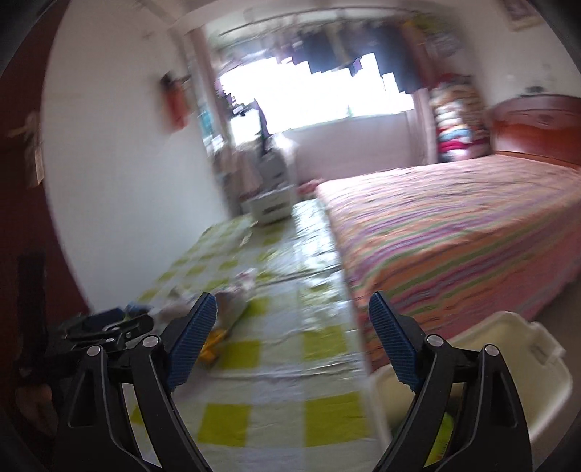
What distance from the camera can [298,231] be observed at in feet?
2.323

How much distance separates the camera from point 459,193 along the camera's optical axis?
63.8cm

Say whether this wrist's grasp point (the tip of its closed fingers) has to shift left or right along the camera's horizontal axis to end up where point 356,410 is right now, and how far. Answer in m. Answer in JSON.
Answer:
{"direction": "right", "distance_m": 0.058}

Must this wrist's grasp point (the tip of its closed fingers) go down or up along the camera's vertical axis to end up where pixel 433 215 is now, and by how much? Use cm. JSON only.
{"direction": "up", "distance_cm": 9.8}

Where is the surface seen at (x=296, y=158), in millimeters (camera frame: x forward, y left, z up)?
(2723, -58, 1015)

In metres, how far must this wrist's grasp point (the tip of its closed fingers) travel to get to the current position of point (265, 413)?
0.147

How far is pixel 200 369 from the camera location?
0.797ft

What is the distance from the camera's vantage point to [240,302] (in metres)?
0.336

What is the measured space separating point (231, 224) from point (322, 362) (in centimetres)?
91.3

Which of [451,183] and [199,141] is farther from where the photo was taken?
[199,141]

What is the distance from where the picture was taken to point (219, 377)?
22.8cm

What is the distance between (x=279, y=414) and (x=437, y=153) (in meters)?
3.042

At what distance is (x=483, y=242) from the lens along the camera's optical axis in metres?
0.344

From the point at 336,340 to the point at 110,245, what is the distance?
82.1 cm

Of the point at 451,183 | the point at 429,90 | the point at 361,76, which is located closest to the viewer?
the point at 451,183

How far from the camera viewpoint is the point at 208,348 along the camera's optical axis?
0.256 m

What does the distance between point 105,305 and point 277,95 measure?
2858 mm

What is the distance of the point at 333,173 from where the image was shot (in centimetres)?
276.9

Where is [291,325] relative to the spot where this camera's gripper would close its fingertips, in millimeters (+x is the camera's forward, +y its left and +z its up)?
(172, 2, -87)

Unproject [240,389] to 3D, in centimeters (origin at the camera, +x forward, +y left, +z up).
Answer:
(20.6, 5.8, -17.2)

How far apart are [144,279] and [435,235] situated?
101.2 cm

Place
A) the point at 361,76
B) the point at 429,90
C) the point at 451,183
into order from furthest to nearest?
the point at 361,76 > the point at 429,90 > the point at 451,183

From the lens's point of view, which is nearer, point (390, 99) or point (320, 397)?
point (320, 397)

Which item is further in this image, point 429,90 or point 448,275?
point 429,90

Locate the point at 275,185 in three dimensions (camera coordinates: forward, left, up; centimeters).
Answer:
(228.8, 17.2, 54.8)

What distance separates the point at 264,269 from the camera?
0.502m

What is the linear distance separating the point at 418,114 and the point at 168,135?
2808 mm
